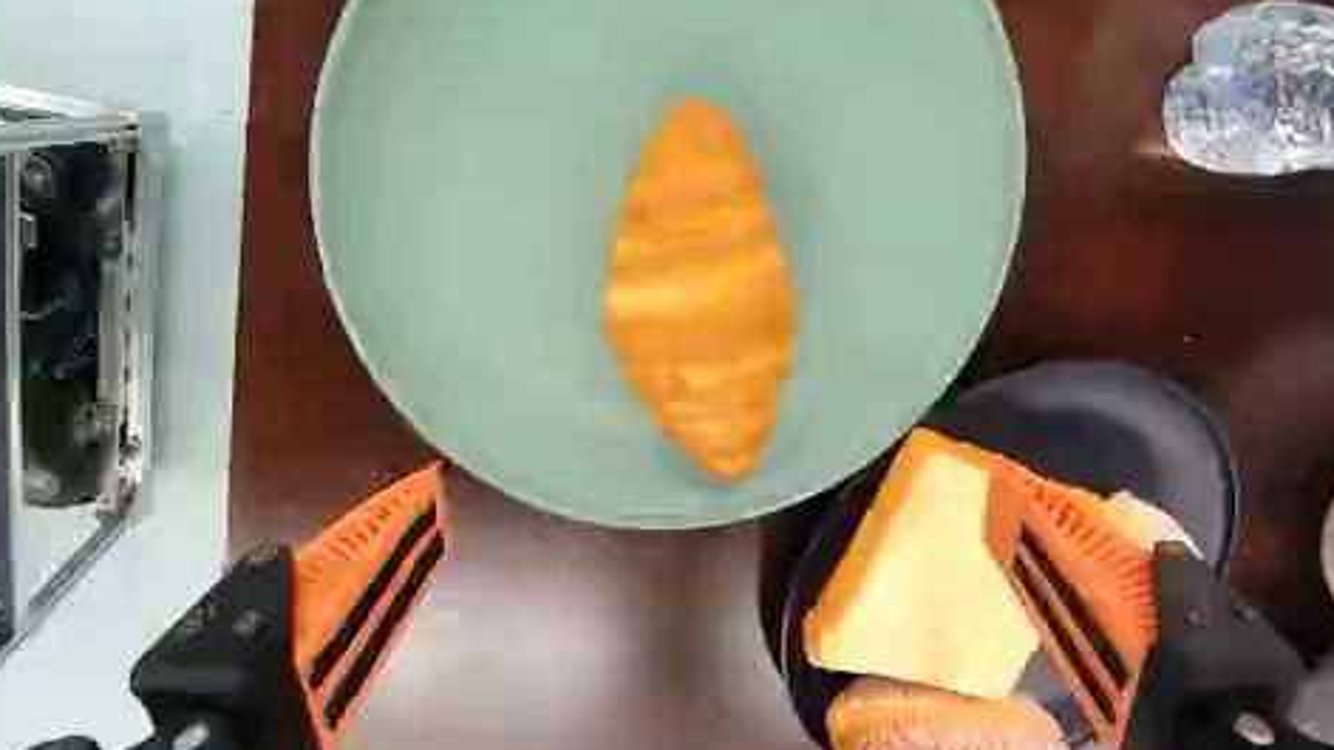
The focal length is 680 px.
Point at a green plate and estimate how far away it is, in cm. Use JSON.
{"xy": [437, 63], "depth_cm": 21.0}
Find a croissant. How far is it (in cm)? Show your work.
Location: (703, 290)
Edge pixels: (700, 103), (700, 468)
Apparent size = 468 − 103 = 365 px
True size ≈ 13.1 cm
Distance from the camera = focal length × true size / apparent size = 680 × 13.1 / 365 = 24.4 cm
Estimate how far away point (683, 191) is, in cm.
22.3
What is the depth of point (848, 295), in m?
0.271
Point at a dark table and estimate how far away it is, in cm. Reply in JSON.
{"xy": [488, 745], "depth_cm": 31.5}
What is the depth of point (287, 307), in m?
0.236
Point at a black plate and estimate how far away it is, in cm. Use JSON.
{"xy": [1171, 434], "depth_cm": 33.7}
